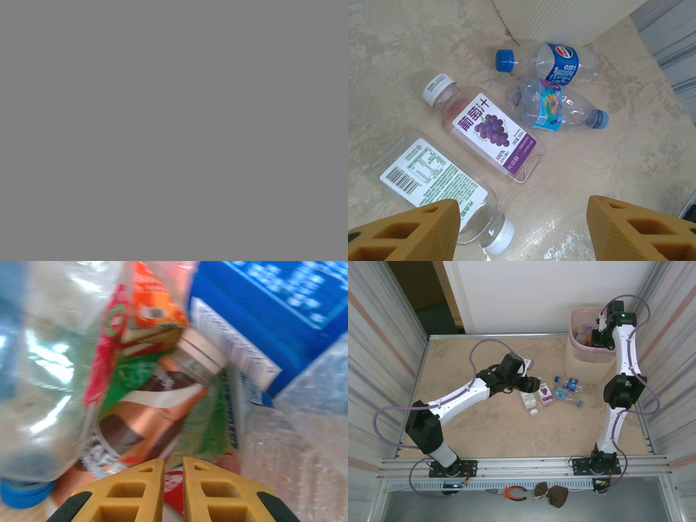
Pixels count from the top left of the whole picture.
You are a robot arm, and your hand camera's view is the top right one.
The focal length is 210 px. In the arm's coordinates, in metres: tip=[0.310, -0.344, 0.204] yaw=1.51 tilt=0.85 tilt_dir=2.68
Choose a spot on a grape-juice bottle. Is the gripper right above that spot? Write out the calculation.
Grape-juice bottle: at (492, 136)
Going straight down, the gripper lands at: (464, 200)
Error right in the picture: about 0.026 m
Error up in the picture: about 0.072 m
Picture right, in the arm's axes = (cos(yaw), sin(yaw)) = (cos(1.51), sin(1.51)) = (0.061, 0.998)
Picture up, in the arm's axes = (-sin(yaw), cos(yaw)) = (-0.998, 0.061)
Move = error right * picture right + error up * picture up = 0.026 * (0.061, 0.998) + 0.072 * (-0.998, 0.061) = (-0.070, 0.030) m
Goal = tip + move = (0.310, -0.344) + (-0.070, 0.030) = (0.240, -0.314) m
Length of the move = sqrt((-0.070)^2 + 0.030^2) = 0.076 m
Lined up (within 0.02 m)? 0.076 >= 0.02, so no
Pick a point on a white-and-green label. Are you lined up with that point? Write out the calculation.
White-and-green label: at (435, 182)
Going straight down, the gripper lands at: (464, 200)
Error right in the picture: about -0.030 m
Error up in the picture: about 0.017 m
Picture right, in the arm's axes = (cos(yaw), sin(yaw)) = (cos(1.51), sin(1.51)) = (0.061, 0.998)
Picture up, in the arm's axes = (-sin(yaw), cos(yaw)) = (-0.998, 0.061)
Move = error right * picture right + error up * picture up = -0.030 * (0.061, 0.998) + 0.017 * (-0.998, 0.061) = (-0.019, -0.029) m
Goal = tip + move = (0.310, -0.344) + (-0.019, -0.029) = (0.291, -0.373) m
Length of the move = sqrt((-0.019)^2 + (-0.029)^2) = 0.035 m
Lined up (within 0.02 m)? 0.035 >= 0.02, so no
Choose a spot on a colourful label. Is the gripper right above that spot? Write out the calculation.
Colourful label: at (549, 106)
Going straight down, the gripper lands at: (464, 200)
Error right in the picture: about 0.095 m
Error up in the picture: about 0.116 m
Picture right, in the arm's axes = (cos(yaw), sin(yaw)) = (cos(1.51), sin(1.51)) = (0.061, 0.998)
Picture up, in the arm's axes = (-sin(yaw), cos(yaw)) = (-0.998, 0.061)
Move = error right * picture right + error up * picture up = 0.095 * (0.061, 0.998) + 0.116 * (-0.998, 0.061) = (-0.110, 0.102) m
Goal = tip + move = (0.310, -0.344) + (-0.110, 0.102) = (0.200, -0.242) m
Length of the move = sqrt((-0.110)^2 + 0.102^2) = 0.150 m
Lined up (within 0.02 m)? 0.150 >= 0.02, so no
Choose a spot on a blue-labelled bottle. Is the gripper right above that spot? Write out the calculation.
Blue-labelled bottle: at (559, 62)
Going straight down, the gripper lands at: (464, 200)
Error right in the picture: about 0.109 m
Error up in the picture: about 0.182 m
Picture right, in the arm's axes = (cos(yaw), sin(yaw)) = (cos(1.51), sin(1.51)) = (0.061, 0.998)
Picture up, in the arm's axes = (-sin(yaw), cos(yaw)) = (-0.998, 0.061)
Move = error right * picture right + error up * picture up = 0.109 * (0.061, 0.998) + 0.182 * (-0.998, 0.061) = (-0.175, 0.120) m
Goal = tip + move = (0.310, -0.344) + (-0.175, 0.120) = (0.135, -0.224) m
Length of the move = sqrt((-0.175)^2 + 0.120^2) = 0.212 m
Lined up (within 0.02 m)? 0.212 >= 0.02, so no
